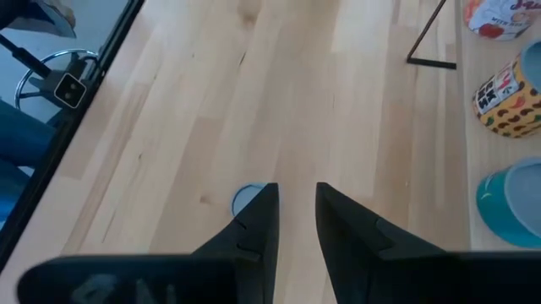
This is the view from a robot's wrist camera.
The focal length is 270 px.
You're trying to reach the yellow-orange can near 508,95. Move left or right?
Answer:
Right.
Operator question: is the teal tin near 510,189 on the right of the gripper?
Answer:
Yes.
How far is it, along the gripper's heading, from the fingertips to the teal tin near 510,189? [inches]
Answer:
About 3.2 inches.
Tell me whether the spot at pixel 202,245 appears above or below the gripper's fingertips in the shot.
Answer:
Below.
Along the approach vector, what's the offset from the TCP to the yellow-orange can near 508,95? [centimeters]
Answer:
About 12.7 centimeters.
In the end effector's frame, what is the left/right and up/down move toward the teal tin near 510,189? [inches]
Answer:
Right: 6.6 inches; down: 1.6 inches.
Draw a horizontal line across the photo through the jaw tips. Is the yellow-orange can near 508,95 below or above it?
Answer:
Above.
